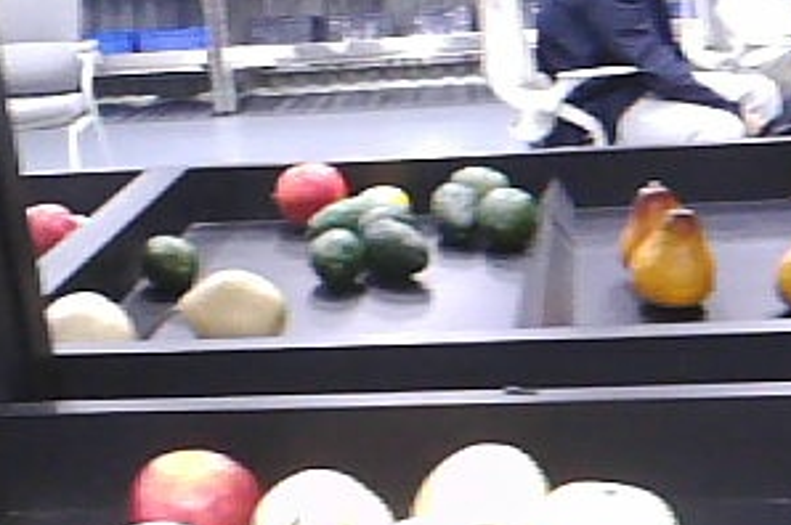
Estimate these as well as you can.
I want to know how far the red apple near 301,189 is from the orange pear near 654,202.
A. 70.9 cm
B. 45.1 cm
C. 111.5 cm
B. 45.1 cm
